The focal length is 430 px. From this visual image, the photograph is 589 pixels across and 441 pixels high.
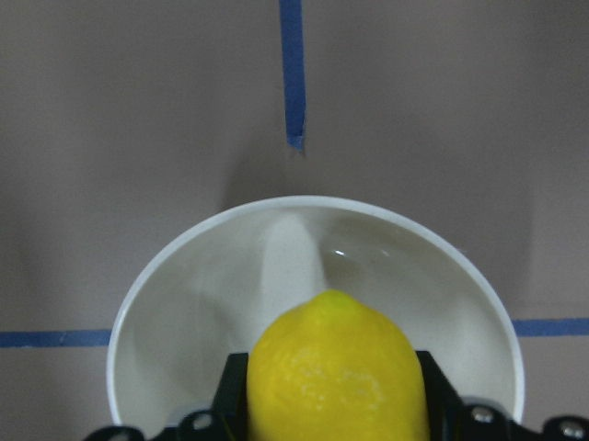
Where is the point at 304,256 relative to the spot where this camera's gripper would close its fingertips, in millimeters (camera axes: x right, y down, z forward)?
(-8, -40, 51)

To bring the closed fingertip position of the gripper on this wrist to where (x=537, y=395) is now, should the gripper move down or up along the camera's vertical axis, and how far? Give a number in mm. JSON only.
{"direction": "down", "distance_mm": 35}

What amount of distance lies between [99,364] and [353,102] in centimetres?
19.7

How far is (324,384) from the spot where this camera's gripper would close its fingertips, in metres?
0.043

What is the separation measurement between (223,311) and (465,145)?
0.141m

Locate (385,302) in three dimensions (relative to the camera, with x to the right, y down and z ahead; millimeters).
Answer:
(45, 42, 218)

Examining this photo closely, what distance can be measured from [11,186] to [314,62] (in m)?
0.166

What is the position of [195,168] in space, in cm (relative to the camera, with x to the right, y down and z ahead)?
(-4.9, -2.6, 21.0)

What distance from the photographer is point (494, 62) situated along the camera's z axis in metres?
0.189

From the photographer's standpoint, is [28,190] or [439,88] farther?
[28,190]

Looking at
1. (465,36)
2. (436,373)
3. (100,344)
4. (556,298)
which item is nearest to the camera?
(436,373)

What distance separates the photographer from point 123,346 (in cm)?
16.2

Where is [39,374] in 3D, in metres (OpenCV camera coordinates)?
(-0.147, 0.088, 0.244)

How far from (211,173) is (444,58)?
12.0cm

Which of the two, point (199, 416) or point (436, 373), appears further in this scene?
point (436, 373)

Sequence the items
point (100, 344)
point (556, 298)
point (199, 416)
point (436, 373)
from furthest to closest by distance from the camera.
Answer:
point (100, 344)
point (556, 298)
point (436, 373)
point (199, 416)

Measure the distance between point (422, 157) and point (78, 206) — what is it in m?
0.173

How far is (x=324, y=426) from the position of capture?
0.114 metres

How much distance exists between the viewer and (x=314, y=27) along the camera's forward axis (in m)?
0.192

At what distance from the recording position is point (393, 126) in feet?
0.652

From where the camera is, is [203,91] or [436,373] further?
[203,91]

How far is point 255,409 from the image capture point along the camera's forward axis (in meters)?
0.126

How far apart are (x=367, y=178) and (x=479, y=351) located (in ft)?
0.311

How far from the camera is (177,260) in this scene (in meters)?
0.165

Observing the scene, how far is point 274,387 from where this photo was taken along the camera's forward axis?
0.405 ft

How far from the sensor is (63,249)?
0.225 meters

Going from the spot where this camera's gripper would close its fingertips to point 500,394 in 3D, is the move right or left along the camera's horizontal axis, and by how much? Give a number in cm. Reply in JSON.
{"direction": "right", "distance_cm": 7.2}
